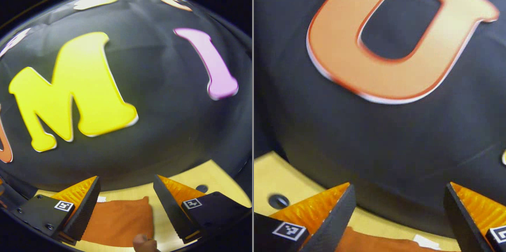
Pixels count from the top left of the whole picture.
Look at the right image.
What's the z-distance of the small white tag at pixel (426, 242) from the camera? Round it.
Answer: roughly 47 cm
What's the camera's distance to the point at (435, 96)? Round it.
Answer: roughly 30 cm
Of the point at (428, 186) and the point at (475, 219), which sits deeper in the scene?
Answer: the point at (428, 186)
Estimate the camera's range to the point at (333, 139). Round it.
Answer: roughly 37 cm
